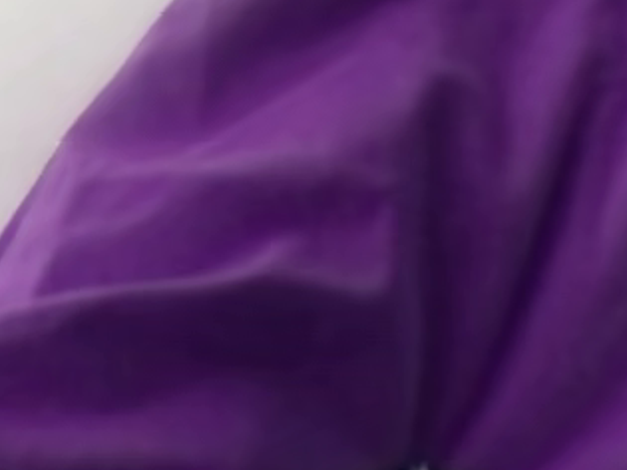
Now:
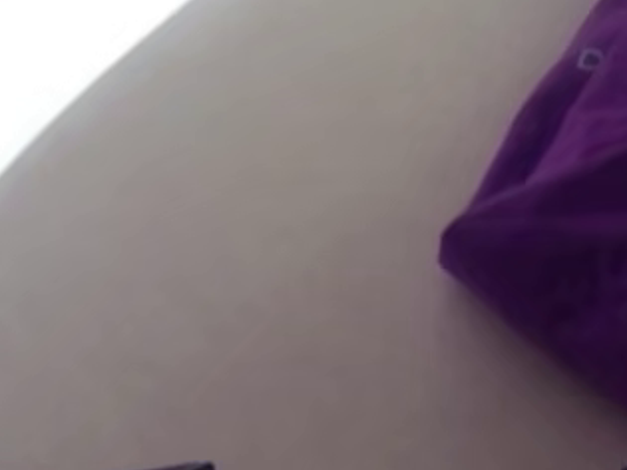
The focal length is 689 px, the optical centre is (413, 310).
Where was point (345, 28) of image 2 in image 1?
out of view
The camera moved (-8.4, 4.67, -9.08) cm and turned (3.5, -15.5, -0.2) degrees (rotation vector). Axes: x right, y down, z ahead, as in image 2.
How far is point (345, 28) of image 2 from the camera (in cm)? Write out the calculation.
Match in image 1: out of view, so can't triangulate
Estimated depth ≈ 31.9 cm
